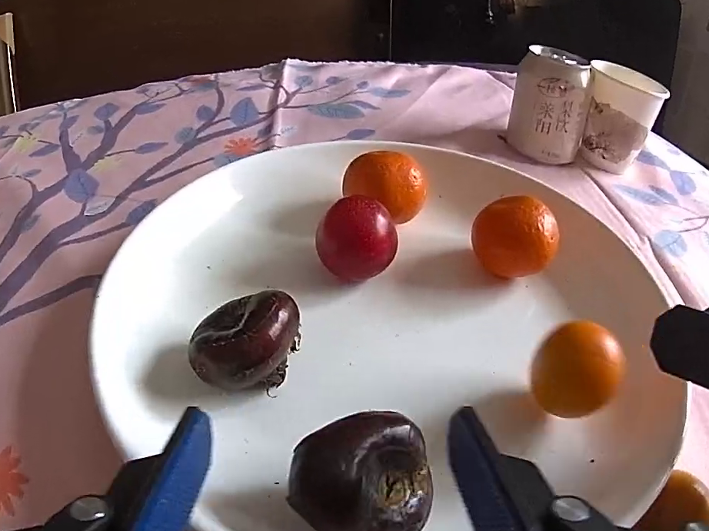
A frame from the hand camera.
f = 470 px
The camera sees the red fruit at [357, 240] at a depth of 0.208 m.
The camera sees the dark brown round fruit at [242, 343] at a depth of 0.161 m.
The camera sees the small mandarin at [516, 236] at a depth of 0.209 m.
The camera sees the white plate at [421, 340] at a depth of 0.204 m.
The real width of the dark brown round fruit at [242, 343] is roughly 0.040 m.
